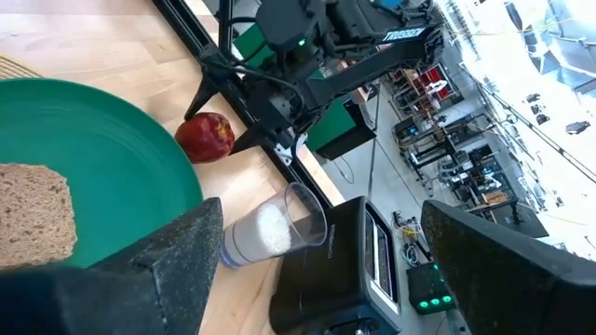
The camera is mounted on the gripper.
After flipping this image so left swaps with right, is the green plate at 73,129 on the left or right? -> right
Would you be wrong to say the green plate at 73,129 is in neither the centre nor the left of the picture? -> yes
